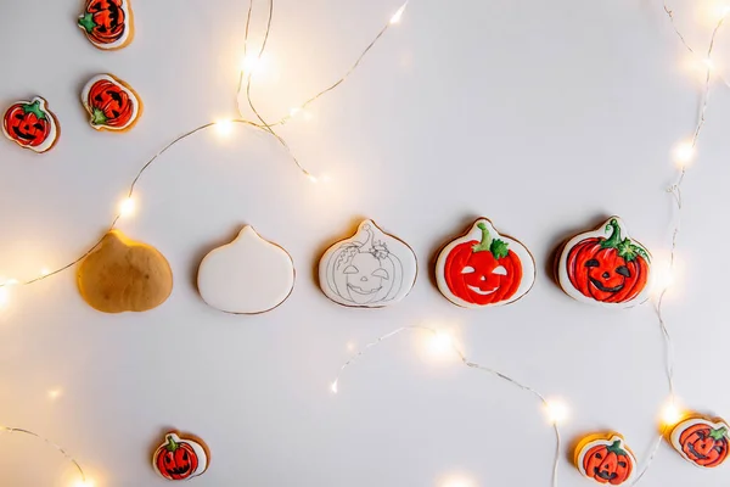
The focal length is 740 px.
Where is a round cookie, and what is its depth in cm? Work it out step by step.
Location: (246, 275)
Opposite edges: (197, 283), (293, 268)
Apparent span = sqrt((293 - 197)**2 + (283 - 268)**2) = 97 px
Real span ~ 7.4 cm
Distance from the camera = focal length * real span / apparent span = 740 * 7.4 / 97 = 56.5 cm
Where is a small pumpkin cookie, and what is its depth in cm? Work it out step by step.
Location: (484, 268)
Opposite edges: (436, 269), (534, 267)
Apparent span = sqrt((534 - 436)**2 + (269 - 267)**2) = 98 px
Real span ~ 7.3 cm
Distance from the camera = focal length * real span / apparent span = 740 * 7.3 / 98 = 55.1 cm
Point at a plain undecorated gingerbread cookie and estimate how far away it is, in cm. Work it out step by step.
Location: (124, 275)
Opposite edges: (77, 274), (172, 279)
Apparent span = sqrt((172 - 77)**2 + (279 - 274)**2) = 95 px
Real span ~ 7.3 cm
Distance from the camera = focal length * real span / apparent span = 740 * 7.3 / 95 = 56.9 cm
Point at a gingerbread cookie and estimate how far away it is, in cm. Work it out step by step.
Location: (368, 269)
Opposite edges: (319, 276), (416, 262)
Apparent span = sqrt((416 - 319)**2 + (276 - 262)**2) = 98 px
Real span ~ 7.4 cm
Distance from the camera = focal length * real span / apparent span = 740 * 7.4 / 98 = 55.9 cm
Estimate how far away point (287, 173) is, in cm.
56.7
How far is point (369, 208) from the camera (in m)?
0.566
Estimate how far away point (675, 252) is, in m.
0.564
